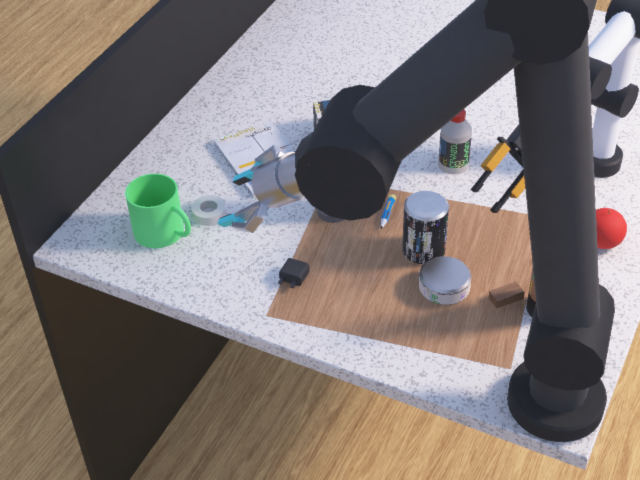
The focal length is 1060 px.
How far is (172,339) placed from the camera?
2458 millimetres

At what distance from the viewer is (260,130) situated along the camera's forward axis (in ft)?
6.770

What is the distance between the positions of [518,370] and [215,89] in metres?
0.930

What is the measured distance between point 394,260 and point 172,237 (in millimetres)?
388

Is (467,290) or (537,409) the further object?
(467,290)

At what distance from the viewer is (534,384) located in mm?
1543

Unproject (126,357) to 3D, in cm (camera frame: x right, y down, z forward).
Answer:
(-41.4, 25.2, 227.8)

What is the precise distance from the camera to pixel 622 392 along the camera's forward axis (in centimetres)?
261.4

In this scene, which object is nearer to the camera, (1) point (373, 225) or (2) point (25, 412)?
(1) point (373, 225)

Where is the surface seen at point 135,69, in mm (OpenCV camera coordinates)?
(-343, -317, 1976)

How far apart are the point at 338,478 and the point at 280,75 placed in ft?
3.065

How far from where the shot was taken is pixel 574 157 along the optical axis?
1.235 meters

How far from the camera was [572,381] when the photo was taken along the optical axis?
4.786 ft

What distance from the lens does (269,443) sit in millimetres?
2533

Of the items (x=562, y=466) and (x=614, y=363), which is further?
(x=562, y=466)

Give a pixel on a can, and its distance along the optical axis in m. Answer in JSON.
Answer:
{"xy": [444, 280], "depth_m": 1.734}

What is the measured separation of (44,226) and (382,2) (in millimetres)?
977

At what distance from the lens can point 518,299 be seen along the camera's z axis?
5.716 ft
